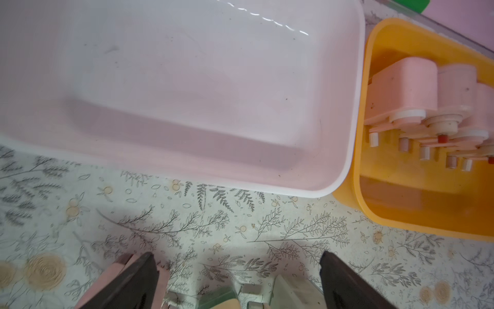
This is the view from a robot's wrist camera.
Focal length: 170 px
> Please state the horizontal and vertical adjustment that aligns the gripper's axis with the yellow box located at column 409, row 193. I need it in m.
right by 0.293 m and down by 0.096 m
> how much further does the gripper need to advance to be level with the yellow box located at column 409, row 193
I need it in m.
~0.180 m
